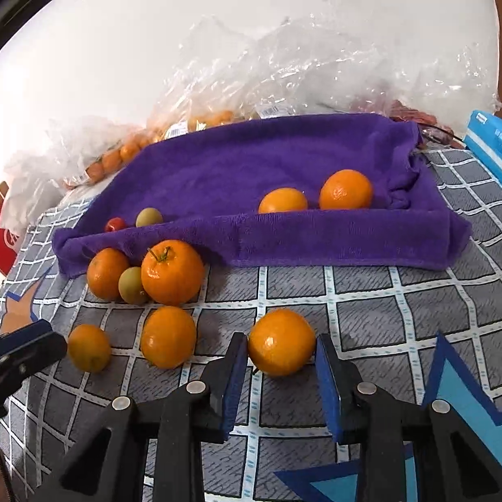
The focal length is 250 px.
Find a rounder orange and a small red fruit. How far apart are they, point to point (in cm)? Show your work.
Rounder orange: at (282, 338), depth ≈ 10.2 cm
Small red fruit: at (117, 223), depth ≈ 19.7 cm
Gap across the image ≈ 17.4 cm
Depth gap = 19.7 - 10.2 = 9.5 cm
Total distance = √(gap across the image² + depth gap²) = √(17.4² + 9.5²) = 19.8 cm
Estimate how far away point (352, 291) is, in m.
0.146
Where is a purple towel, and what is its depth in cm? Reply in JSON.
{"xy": [207, 180], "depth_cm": 24.8}
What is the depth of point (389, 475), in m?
0.039
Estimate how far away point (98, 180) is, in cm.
34.9
